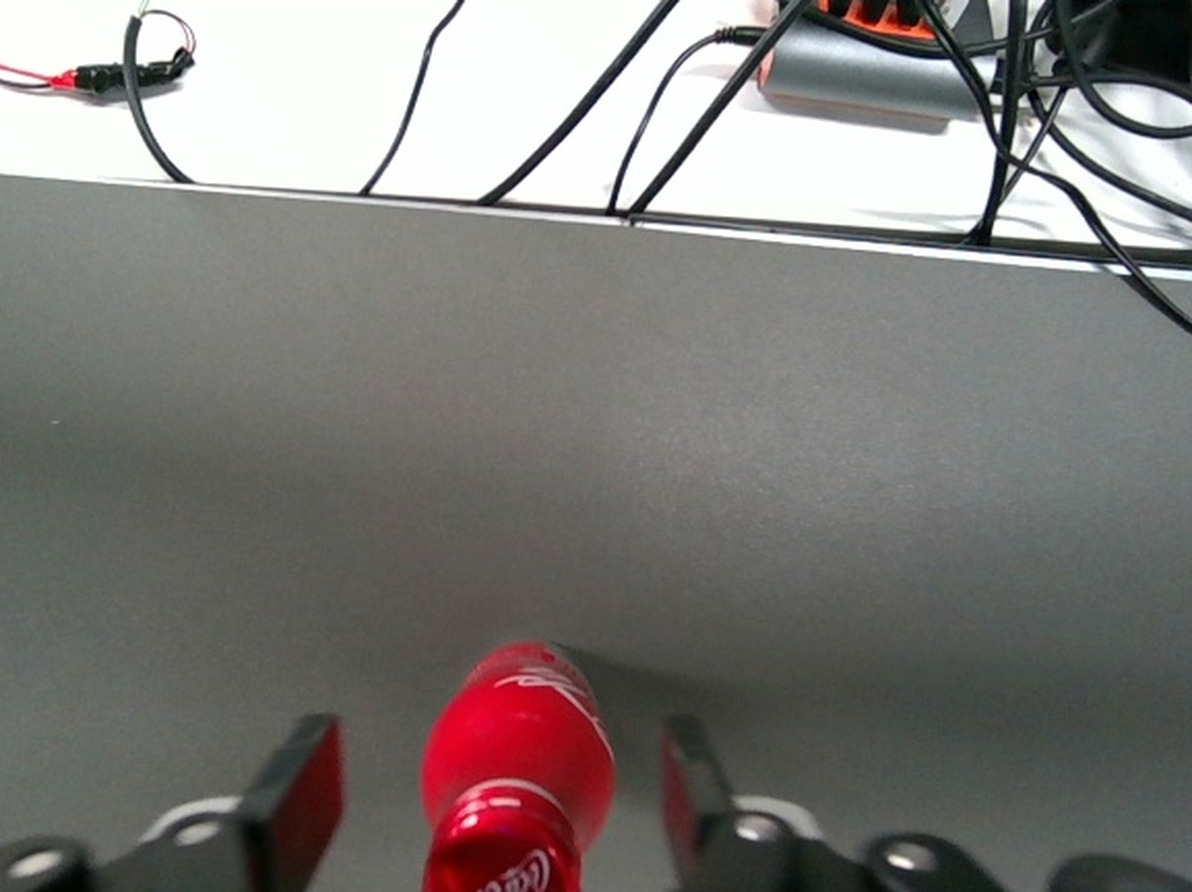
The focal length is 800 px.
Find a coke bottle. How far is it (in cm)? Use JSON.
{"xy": [519, 756], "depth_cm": 17.4}
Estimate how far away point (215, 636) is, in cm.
31.6
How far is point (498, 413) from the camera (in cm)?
32.8
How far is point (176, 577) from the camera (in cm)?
31.8
